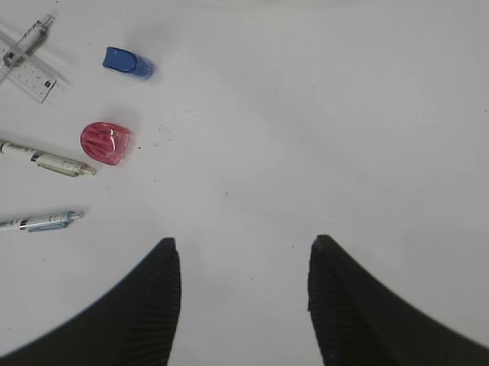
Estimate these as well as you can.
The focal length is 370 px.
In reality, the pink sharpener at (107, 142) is 1.7 in wide.
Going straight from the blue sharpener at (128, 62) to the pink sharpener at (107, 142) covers 3.1 in.
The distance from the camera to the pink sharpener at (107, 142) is 13.8 in.
